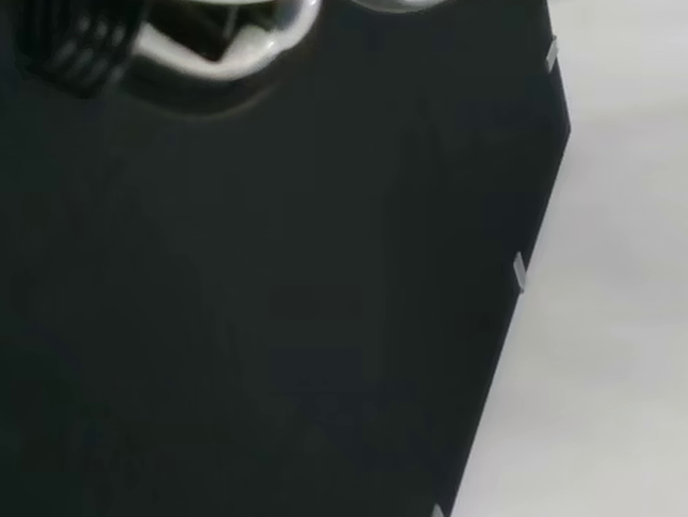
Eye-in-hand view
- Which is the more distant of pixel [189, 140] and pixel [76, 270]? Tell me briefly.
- Pixel [189, 140] sits farther back.
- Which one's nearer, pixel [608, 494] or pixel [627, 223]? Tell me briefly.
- Pixel [608, 494] is nearer.
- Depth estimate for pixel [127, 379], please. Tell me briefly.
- I'd say 42.0cm.
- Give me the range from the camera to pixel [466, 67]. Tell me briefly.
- Its depth is about 78.1cm.
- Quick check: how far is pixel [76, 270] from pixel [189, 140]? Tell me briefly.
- About 9.8cm.
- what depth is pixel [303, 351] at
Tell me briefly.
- That's 55.7cm.
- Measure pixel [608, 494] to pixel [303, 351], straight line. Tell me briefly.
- Around 34.2cm, point to point.
